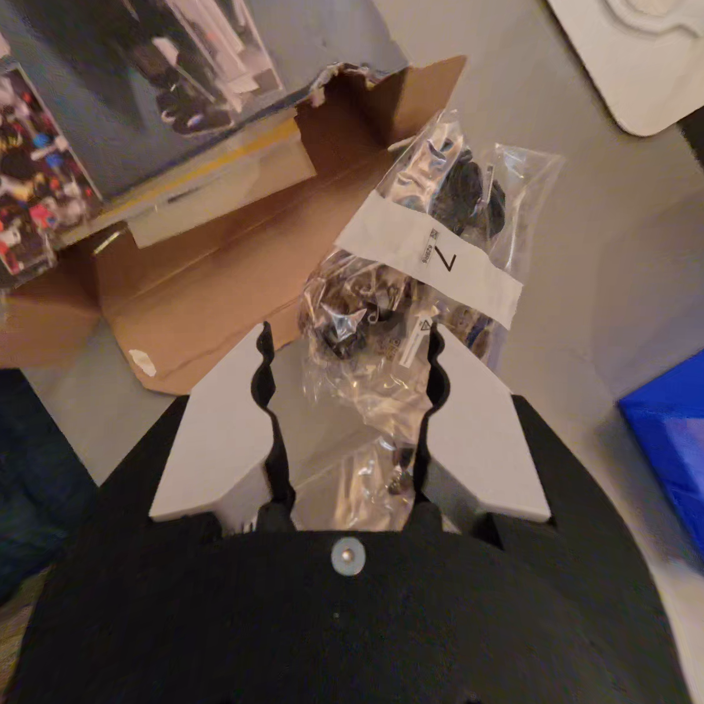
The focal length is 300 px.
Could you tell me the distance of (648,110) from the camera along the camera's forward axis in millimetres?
254

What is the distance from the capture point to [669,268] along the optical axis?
25.7cm

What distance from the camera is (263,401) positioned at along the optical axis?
0.329ft

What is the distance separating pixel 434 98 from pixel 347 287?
0.148 m

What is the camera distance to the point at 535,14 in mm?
253

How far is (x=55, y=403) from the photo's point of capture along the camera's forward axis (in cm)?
22.4

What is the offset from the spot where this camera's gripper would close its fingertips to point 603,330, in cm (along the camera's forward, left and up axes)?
(10.0, -21.4, 0.4)

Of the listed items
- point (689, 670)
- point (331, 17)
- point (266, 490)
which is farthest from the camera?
point (689, 670)

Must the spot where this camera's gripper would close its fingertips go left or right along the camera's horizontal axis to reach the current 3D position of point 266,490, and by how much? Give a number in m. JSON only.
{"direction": "left", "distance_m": 0.021}

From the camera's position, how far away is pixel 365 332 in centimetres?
20.6

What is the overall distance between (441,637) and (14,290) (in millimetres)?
247

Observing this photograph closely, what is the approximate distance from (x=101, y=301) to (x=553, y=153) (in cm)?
38.6

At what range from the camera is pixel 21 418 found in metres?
0.255

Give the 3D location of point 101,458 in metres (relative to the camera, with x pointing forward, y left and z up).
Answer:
(0.226, 0.192, -0.081)

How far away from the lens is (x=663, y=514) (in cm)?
25.1

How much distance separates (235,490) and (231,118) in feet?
0.659

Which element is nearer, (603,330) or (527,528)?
(527,528)

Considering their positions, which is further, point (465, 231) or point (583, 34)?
point (583, 34)

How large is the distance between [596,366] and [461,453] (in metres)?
0.255

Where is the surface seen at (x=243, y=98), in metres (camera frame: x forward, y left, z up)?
(0.170, 0.063, 0.146)

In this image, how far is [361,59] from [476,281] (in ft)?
0.505

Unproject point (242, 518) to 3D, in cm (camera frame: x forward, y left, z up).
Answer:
(6.7, 2.5, -3.7)

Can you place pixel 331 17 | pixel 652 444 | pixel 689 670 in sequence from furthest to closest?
1. pixel 689 670
2. pixel 652 444
3. pixel 331 17

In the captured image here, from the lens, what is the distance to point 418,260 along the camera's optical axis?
0.196 metres

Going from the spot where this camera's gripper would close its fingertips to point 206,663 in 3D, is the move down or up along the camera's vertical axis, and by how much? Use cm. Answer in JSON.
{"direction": "down", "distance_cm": 5.6}

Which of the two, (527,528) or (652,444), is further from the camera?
(652,444)

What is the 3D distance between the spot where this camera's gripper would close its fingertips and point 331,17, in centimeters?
18.2
